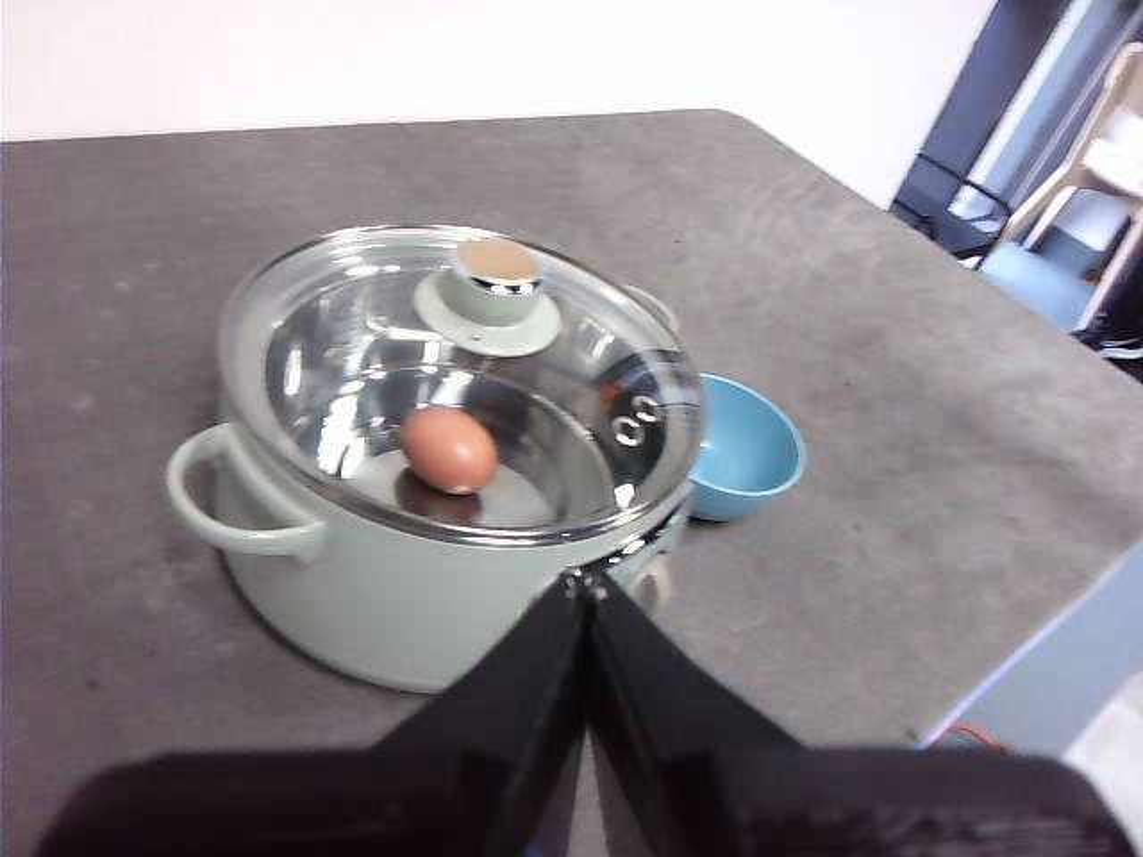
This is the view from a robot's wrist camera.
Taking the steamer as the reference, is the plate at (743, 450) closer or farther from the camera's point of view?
farther
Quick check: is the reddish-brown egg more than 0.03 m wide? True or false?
true
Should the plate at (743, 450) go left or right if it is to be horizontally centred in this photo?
left
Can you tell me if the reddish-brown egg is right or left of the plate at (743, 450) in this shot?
left
